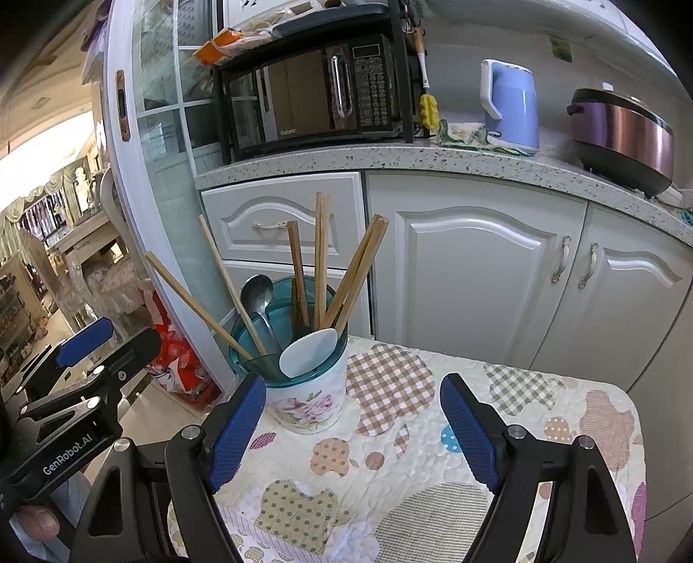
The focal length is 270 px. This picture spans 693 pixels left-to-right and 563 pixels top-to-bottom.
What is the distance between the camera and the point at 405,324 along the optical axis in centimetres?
65.5

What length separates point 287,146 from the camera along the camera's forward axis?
1.857 feet

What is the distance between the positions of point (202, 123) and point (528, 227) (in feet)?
2.907

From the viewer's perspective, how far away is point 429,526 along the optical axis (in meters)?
0.183

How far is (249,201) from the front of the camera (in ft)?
1.865

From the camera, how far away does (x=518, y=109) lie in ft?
1.350

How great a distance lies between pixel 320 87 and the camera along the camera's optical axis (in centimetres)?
44.0

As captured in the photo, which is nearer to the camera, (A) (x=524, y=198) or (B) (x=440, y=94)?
(A) (x=524, y=198)

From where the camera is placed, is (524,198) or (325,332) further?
(524,198)

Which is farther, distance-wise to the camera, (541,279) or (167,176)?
(167,176)

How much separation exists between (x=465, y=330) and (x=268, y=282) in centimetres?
49.2

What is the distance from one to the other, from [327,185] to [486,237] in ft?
1.053

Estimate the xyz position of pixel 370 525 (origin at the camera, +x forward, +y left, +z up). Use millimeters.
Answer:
(192, -20, -210)

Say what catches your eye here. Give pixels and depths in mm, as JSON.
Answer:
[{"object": "utensil cup", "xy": [309, 390], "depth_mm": 221}]

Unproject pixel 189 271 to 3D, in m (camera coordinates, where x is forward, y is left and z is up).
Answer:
(0.689, 0.474, 0.104)

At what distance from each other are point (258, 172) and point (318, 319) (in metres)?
0.428

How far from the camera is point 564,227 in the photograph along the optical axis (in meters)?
0.362

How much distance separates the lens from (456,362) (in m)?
0.346
